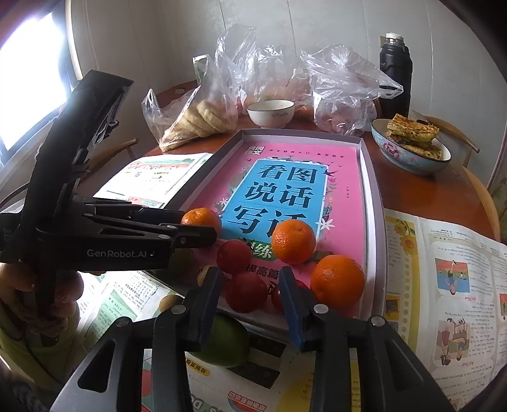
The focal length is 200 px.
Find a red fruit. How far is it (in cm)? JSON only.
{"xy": [245, 292], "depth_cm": 13.1}
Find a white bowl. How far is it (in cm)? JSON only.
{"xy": [271, 113], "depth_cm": 36.5}
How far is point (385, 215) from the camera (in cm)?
20.0
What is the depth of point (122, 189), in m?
0.351
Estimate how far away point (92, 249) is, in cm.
7.0
